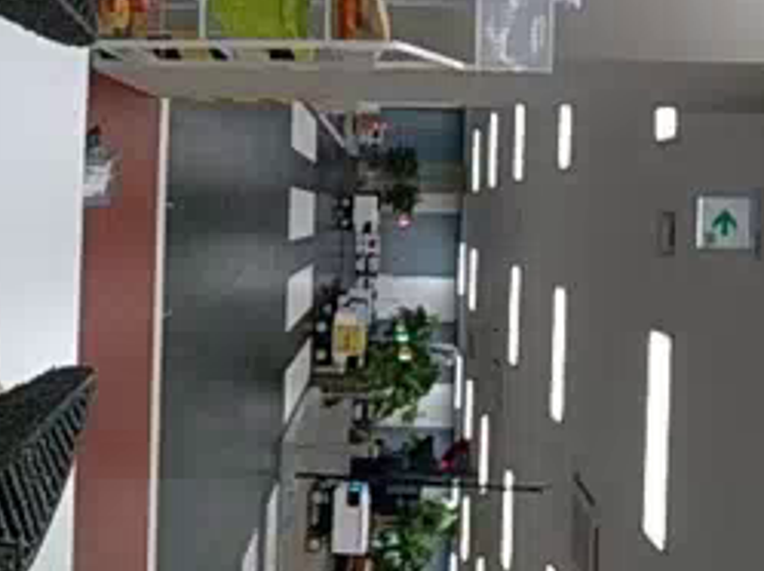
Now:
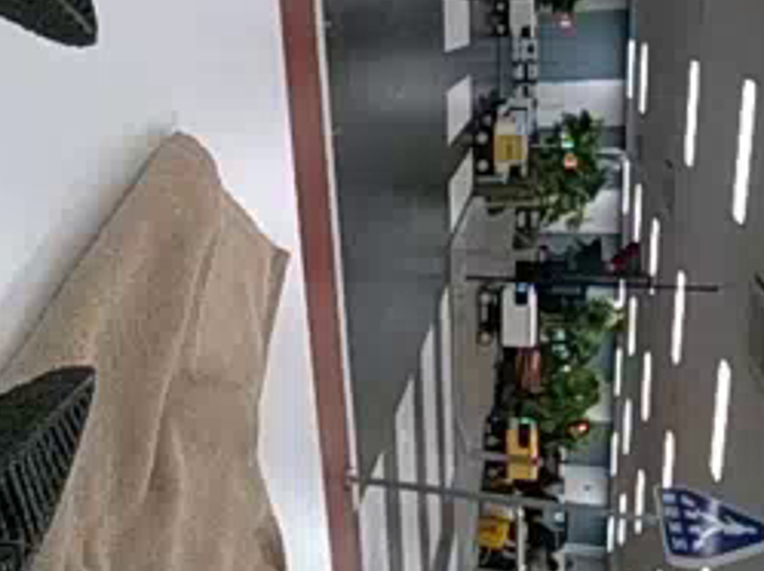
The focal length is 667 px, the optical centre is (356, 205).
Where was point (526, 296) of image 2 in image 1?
[358, 496]
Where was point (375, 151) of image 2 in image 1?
[209, 336]
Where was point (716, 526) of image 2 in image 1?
out of view
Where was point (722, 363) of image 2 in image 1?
[549, 569]
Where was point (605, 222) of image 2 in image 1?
[439, 417]
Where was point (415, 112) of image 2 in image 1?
[255, 297]
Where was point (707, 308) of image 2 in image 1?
[533, 509]
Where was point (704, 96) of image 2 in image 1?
[524, 299]
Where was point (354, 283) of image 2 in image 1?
[171, 481]
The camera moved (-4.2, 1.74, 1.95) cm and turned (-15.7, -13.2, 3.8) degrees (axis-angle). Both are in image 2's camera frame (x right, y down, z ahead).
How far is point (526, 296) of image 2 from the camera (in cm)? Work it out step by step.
Same point in image 1: (358, 496)
Lens distortion: small
Corrected for the turn = (358, 496) rotated by (15.7, 13.2, -3.8) degrees = (522, 296)
Disparity in x = 522 − 526 = -4 px, too small to triangulate
Depth ≈ 820.9 cm
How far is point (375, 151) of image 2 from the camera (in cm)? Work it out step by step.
Same point in image 1: (209, 336)
Lens distortion: small
Corrected for the turn = (209, 336) rotated by (15.7, 13.2, -3.8) degrees = (370, 154)
Disparity in x = 370 − 375 = -5 px, too small to triangulate
Depth ≈ 411.8 cm
